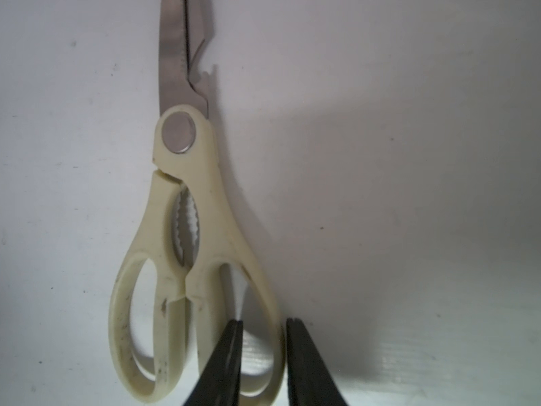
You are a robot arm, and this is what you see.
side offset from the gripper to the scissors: 30 mm left
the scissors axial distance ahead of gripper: 25 mm
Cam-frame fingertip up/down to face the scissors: up
